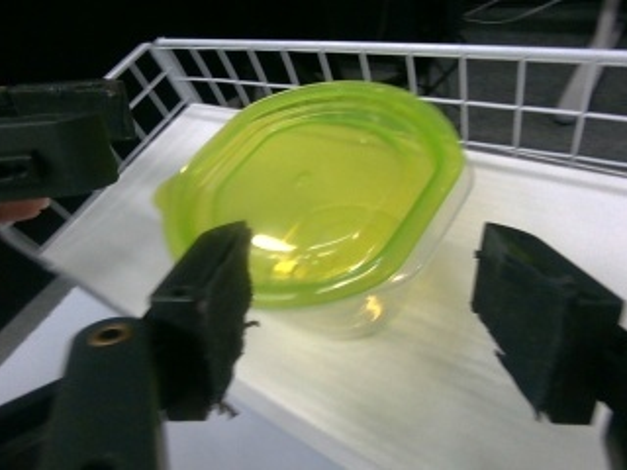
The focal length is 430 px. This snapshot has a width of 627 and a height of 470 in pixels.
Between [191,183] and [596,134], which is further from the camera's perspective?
[596,134]

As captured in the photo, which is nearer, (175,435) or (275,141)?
(275,141)

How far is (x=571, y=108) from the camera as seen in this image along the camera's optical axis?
1307mm

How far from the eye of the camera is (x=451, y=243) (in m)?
0.190

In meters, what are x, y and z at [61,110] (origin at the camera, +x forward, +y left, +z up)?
(0.165, 0.097, 0.048)

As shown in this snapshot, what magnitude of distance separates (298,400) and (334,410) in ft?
0.049

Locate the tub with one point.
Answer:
[318, 200]

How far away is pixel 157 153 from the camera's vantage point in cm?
30.4

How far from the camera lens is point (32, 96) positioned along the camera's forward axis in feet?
0.529

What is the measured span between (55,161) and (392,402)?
0.450ft

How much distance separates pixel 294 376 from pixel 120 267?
13.2 centimetres

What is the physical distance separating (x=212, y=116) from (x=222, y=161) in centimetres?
16.6

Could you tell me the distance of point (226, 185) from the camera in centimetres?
16.1

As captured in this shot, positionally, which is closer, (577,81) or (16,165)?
(16,165)

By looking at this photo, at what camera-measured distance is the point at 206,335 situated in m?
0.074

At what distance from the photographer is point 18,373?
0.484 metres

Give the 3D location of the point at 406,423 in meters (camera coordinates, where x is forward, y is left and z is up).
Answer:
(0.149, -0.033, -0.067)

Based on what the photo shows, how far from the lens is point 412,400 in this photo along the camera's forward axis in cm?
15.3
